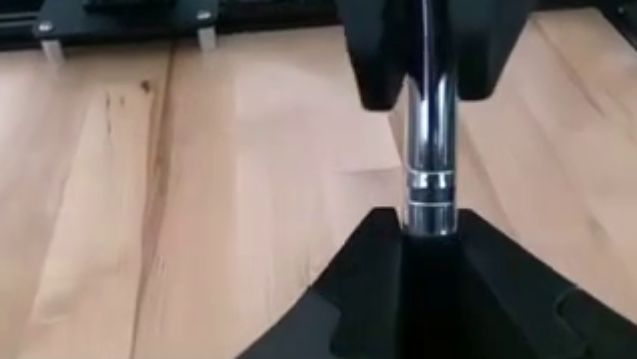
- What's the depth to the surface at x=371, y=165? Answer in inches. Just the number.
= 14.2
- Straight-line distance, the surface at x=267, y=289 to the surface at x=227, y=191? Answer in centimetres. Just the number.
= 7.0
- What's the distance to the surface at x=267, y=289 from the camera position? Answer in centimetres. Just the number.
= 30.2
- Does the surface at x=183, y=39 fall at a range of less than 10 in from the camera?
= no
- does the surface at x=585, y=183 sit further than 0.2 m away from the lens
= yes
